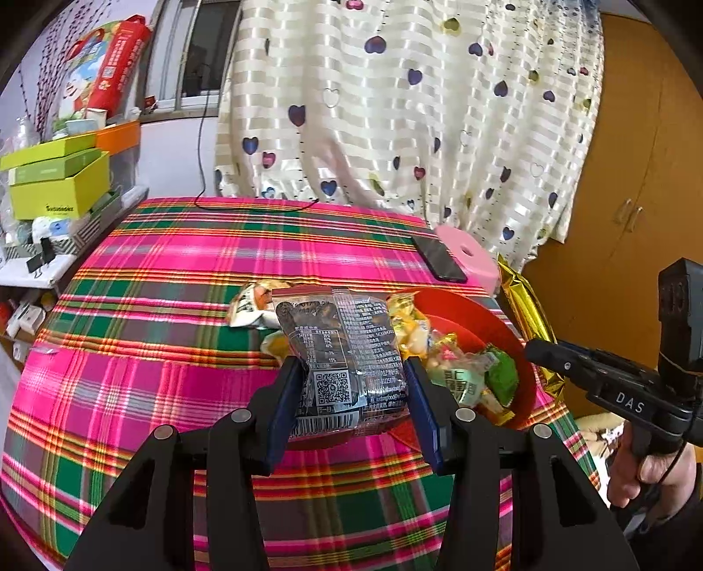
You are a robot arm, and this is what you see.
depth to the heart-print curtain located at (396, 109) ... 23 inches.
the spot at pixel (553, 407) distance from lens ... 11 inches.
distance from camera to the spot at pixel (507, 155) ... 28 inches.
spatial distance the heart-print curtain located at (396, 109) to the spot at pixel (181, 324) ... 28 inches.
